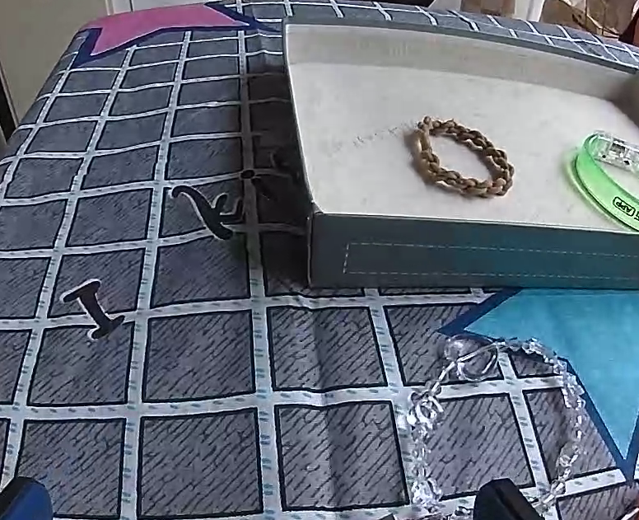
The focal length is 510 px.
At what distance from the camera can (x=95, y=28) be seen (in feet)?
1.312

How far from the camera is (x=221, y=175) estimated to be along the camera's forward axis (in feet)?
0.782

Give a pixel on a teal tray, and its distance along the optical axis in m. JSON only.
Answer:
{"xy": [543, 259], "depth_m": 0.185}

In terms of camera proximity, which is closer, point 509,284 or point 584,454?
point 584,454

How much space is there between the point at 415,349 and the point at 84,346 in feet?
0.388

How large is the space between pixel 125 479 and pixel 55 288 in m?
0.090

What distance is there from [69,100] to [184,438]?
255 mm

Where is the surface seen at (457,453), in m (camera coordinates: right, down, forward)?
(0.044, 0.058, 0.146)

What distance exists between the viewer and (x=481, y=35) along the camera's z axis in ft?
1.078

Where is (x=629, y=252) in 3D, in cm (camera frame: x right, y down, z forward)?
(12.9, -0.8, 18.4)

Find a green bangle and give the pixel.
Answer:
(635, 179)

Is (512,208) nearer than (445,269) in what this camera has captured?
No

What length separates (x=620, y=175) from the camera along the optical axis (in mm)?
268

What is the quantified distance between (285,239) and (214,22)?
29.0 centimetres

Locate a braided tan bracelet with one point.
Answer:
(463, 156)

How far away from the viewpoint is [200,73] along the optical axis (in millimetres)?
325

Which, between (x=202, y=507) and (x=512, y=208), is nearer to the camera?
(x=202, y=507)

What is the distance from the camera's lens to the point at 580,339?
182 millimetres

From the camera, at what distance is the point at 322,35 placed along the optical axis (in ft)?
1.049

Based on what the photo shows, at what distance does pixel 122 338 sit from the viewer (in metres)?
0.171
